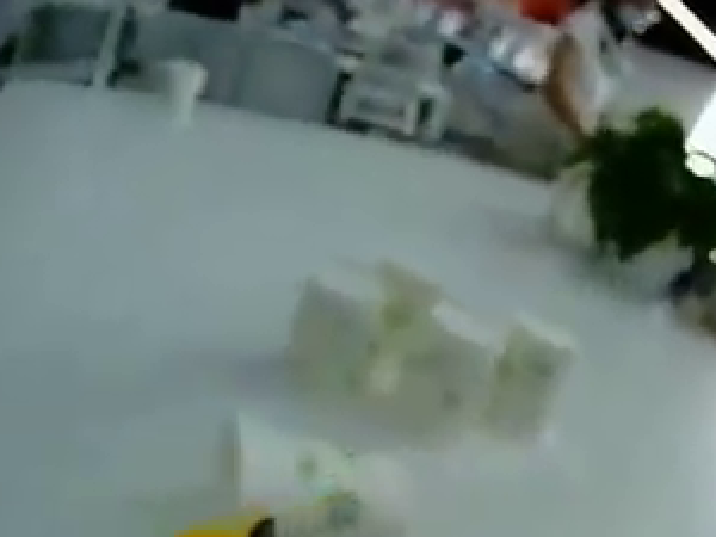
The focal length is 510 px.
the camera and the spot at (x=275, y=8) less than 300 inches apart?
Yep.

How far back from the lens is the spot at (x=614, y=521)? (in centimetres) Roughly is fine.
Approximately 29 centimetres.

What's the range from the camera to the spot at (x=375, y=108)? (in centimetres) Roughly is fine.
Approximately 286 centimetres.

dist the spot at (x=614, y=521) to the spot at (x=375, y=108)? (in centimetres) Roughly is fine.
Approximately 280 centimetres.

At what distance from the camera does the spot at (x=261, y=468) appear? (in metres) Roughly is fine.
Approximately 0.19 metres.

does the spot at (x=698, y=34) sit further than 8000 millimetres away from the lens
Nope.

